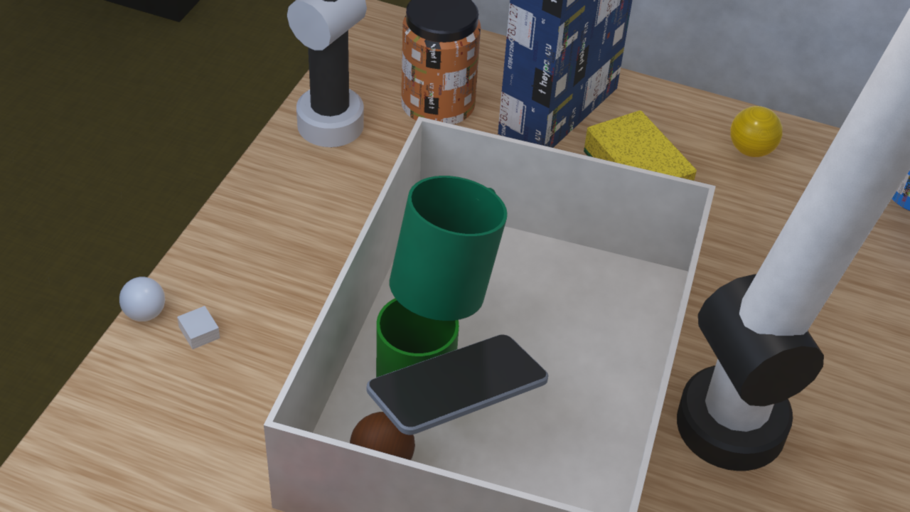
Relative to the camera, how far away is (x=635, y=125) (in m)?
1.444

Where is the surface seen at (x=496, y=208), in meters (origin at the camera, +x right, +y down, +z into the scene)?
(0.037, -0.043, 1.161)

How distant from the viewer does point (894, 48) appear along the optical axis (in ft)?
3.015

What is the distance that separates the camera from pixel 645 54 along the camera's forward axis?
70.13 inches

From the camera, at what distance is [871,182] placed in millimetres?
965

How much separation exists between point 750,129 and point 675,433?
0.398 m

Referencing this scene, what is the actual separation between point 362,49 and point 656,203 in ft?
1.523

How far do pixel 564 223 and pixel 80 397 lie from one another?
0.505 m

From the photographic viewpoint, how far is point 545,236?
4.483 feet

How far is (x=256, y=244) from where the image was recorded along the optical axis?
1344mm

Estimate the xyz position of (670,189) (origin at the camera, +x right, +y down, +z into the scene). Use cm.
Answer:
(20.9, -6.5, 127.2)

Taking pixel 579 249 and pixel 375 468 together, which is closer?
pixel 375 468

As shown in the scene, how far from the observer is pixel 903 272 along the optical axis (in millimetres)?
1359

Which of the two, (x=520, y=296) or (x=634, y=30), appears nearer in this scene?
(x=520, y=296)

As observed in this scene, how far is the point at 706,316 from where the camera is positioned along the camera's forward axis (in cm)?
112.5

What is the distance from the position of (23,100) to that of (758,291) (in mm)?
1965

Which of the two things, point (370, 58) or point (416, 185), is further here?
point (370, 58)
